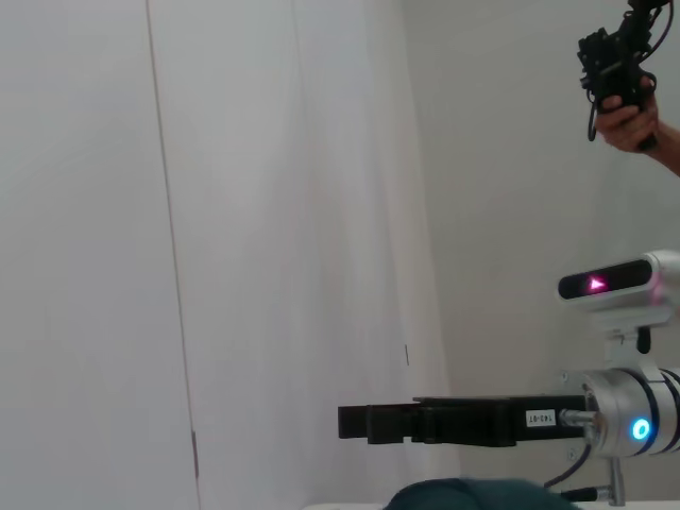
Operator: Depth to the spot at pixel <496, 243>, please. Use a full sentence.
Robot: Along the camera's viewing axis, the spot at pixel <496, 243> is 5.2 ft out.
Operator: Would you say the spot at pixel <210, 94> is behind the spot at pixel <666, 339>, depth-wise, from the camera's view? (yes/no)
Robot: No.
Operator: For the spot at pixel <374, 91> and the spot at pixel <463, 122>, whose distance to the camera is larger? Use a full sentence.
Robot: For the spot at pixel <374, 91> versus the spot at pixel <463, 122>, the deeper object is the spot at pixel <463, 122>.
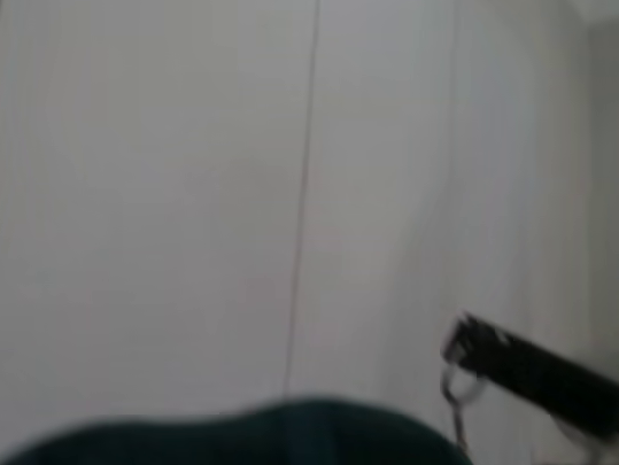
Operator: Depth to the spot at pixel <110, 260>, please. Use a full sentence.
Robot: Along the camera's viewing axis, the spot at pixel <110, 260> is 1.9 ft out.
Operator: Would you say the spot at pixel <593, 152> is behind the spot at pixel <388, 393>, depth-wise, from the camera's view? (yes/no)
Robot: Yes.
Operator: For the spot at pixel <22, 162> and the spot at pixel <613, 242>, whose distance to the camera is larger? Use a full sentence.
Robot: For the spot at pixel <22, 162> versus the spot at pixel <613, 242>, the deeper object is the spot at pixel <613, 242>.
